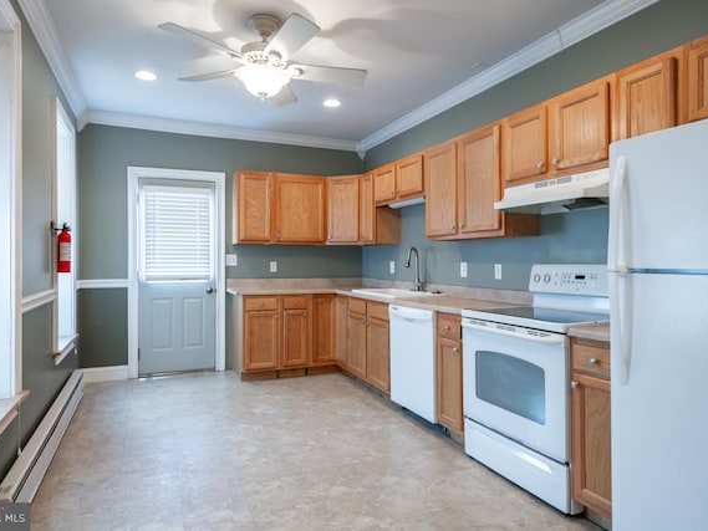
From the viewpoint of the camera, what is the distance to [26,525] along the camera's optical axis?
6.02ft

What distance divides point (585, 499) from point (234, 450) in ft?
6.43

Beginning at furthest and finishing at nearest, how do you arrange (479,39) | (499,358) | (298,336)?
1. (298,336)
2. (479,39)
3. (499,358)

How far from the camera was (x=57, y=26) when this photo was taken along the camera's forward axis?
284cm

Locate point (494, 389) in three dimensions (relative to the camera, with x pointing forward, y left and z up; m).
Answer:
(2.61, -0.79, -0.70)

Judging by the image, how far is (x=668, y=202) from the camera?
1633 millimetres

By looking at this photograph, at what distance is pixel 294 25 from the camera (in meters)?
2.30

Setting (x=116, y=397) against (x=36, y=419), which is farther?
(x=116, y=397)

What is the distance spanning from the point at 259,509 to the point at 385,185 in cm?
302

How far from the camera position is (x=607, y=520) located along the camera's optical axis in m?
2.07

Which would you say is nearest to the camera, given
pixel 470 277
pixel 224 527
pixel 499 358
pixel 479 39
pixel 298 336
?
pixel 224 527

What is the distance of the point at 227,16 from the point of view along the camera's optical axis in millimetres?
2718

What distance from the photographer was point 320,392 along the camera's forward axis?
13.8ft

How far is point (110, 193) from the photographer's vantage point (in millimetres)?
4555

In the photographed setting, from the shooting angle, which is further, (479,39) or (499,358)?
(479,39)

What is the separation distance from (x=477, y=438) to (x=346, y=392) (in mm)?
1688

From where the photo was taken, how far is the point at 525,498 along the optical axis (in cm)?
237

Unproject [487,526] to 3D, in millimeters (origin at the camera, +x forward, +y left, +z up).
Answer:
(2104, -601, -1182)

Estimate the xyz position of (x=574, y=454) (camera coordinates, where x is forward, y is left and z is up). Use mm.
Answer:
(2136, -1005, -864)

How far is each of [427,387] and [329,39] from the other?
7.99ft

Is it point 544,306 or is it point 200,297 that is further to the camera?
point 200,297

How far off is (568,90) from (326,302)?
2.89m

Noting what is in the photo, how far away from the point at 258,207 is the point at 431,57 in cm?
234
